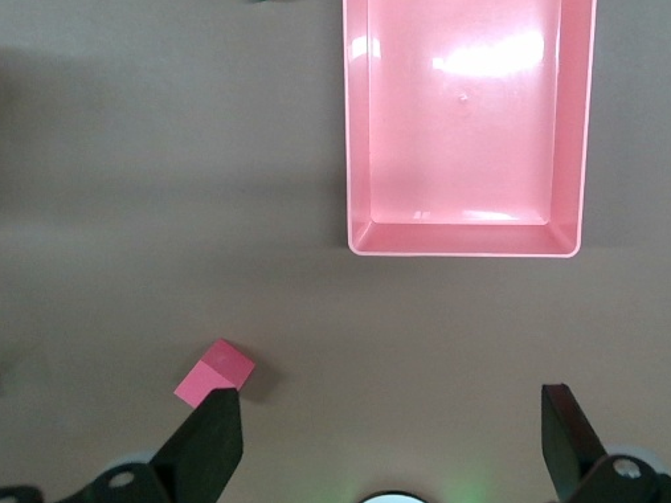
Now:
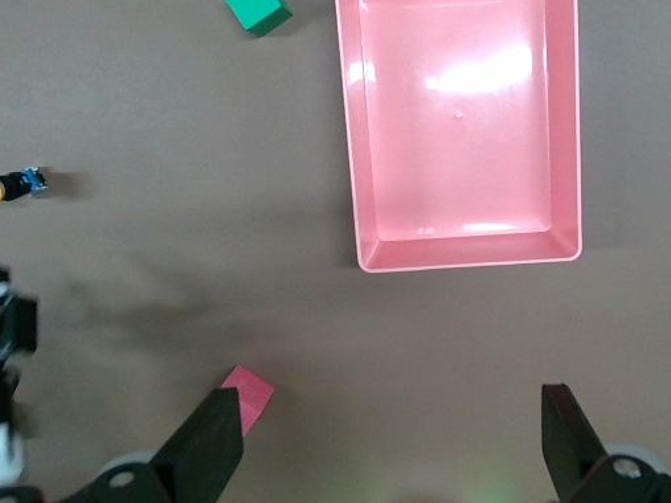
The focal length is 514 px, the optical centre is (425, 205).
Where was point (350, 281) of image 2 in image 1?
[339, 262]
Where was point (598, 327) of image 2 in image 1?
[590, 326]
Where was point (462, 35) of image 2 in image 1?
[473, 14]
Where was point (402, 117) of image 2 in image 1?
[405, 96]
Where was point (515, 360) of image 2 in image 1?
[502, 353]
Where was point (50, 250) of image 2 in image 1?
[31, 209]
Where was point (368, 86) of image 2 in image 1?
[371, 62]
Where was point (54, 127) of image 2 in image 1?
[41, 81]
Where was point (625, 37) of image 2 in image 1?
[643, 29]
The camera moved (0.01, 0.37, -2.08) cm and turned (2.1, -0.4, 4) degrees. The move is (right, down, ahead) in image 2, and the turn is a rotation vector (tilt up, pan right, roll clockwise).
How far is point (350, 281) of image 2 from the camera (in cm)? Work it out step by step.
Match in image 1: (339, 262)
Lens distortion: small
Without the rotation = (339, 262) rotated by (-2.1, 0.4, -4) degrees = (347, 287)
Shift in y = 287 - 281 = 6 px, too small to triangulate
Estimated depth ≈ 66.1 cm
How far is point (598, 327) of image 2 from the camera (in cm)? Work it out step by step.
Match in image 1: (590, 326)
Lens distortion: small
Without the rotation = (590, 326) rotated by (-2.1, 0.4, -4) degrees = (604, 334)
Shift in y = 334 - 327 = 7 px, too small to triangulate
Estimated depth ≈ 66.3 cm
